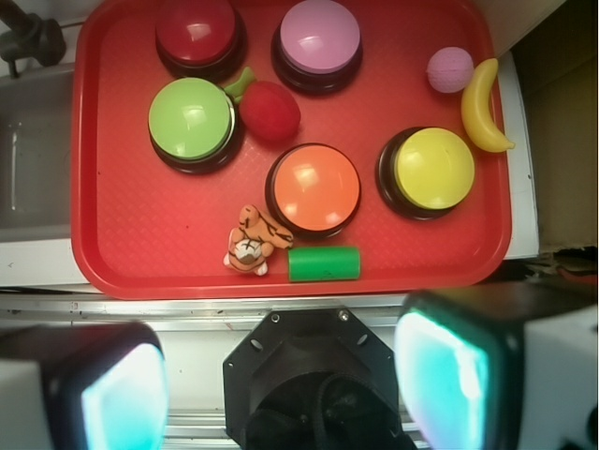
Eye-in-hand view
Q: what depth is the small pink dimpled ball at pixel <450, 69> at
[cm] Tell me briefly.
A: 27.0 cm.
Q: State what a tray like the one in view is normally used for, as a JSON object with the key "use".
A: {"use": "holding and carrying items"}
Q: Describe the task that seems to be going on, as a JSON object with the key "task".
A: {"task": "handling or sorting small toys and colourful push buttons on a tray"}
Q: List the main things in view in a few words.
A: Tray, push buttons, toy banana, ball, tiger toy, green block, red toy fruit
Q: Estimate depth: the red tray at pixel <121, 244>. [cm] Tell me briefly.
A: 28.9 cm.
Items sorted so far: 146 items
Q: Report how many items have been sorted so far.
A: 146 items have been sorted so far.
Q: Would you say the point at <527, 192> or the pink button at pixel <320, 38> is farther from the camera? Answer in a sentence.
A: It's the point at <527, 192>.
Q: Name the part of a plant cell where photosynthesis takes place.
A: Photosynthesis takes place in the chloroplasts.
